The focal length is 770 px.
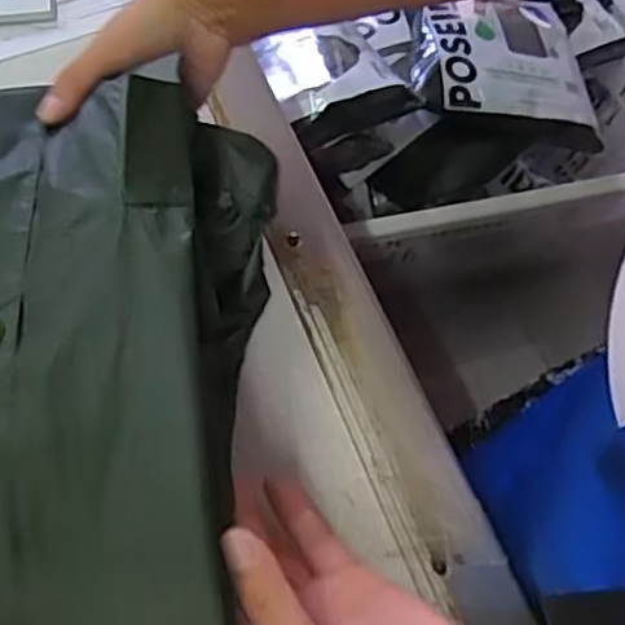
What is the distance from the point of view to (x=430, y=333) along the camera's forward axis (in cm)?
148.3

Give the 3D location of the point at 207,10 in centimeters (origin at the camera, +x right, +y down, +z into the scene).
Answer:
(-5.5, -16.5, 40.3)

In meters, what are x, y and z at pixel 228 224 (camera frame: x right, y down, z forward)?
(-0.042, -0.044, 0.388)

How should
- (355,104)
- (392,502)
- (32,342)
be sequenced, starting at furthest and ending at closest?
1. (355,104)
2. (392,502)
3. (32,342)

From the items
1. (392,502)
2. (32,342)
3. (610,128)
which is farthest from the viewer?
(610,128)

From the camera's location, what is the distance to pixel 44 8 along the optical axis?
541mm

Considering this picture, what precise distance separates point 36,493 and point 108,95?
7.59 inches

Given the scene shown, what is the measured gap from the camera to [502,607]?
1.453ft

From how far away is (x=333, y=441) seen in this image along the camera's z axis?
1.505 ft

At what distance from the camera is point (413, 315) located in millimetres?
1492

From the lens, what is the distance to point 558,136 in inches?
42.62

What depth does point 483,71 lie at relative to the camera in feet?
3.441

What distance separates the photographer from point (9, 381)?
1.065ft

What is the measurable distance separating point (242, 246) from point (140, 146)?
7.5cm

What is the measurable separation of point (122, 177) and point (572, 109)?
882mm

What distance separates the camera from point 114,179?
1.145 feet

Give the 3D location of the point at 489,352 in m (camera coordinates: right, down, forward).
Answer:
(0.290, 0.053, 1.476)

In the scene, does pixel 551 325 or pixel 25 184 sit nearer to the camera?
pixel 25 184

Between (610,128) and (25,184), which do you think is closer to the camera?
(25,184)

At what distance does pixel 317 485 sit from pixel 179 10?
267 millimetres

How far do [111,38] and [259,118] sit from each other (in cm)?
15.8

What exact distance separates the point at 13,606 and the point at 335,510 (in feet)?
0.596
